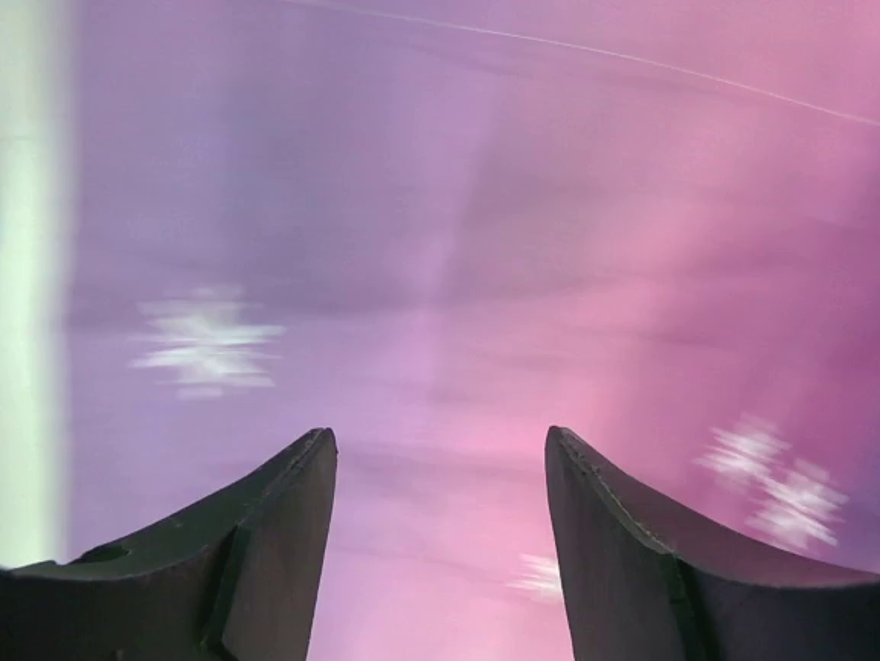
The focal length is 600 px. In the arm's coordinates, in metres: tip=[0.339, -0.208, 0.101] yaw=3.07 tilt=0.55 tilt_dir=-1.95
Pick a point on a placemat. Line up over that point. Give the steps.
Placemat: pixel (519, 275)
Going straight down, the gripper lands at: (401, 345)
Gap right in the picture ≈ 0.044 m
Gap up in the picture ≈ 0.025 m
Picture right, in the arm's axes = (cos(yaw), sin(yaw)) = (cos(3.07), sin(3.07)) = (-0.997, 0.072)
Picture up, in the arm's axes = (-sin(yaw), cos(yaw)) = (-0.072, -0.997)
Move = gap right × picture right + gap up × picture up = 0.044 × (-0.997, 0.072) + 0.025 × (-0.072, -0.997) = (-0.046, -0.022) m
New position = tip + move = (0.339, -0.208) + (-0.046, -0.022) = (0.293, -0.230) m
Distance to move = √((-0.046)² + (-0.022)²) = 0.051 m
Already lined up (within 0.02 m)? 0.051 ≥ 0.02, so no
